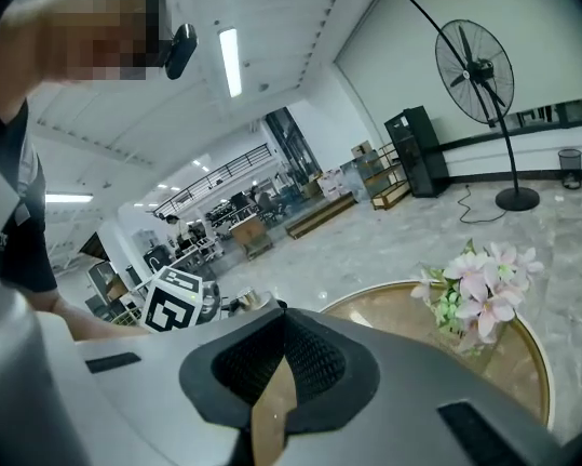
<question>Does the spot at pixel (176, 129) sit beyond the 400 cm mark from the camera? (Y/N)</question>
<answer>N.</answer>
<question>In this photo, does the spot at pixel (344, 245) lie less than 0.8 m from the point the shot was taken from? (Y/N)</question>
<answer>N.</answer>
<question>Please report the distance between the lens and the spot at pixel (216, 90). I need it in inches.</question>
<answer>About 80.1 in.</answer>
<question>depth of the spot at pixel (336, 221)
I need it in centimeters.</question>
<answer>About 285.2 cm.</answer>
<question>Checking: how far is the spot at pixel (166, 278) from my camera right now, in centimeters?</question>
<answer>About 16.3 cm.</answer>
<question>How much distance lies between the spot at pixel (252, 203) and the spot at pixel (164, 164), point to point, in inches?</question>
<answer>About 95.2 in.</answer>
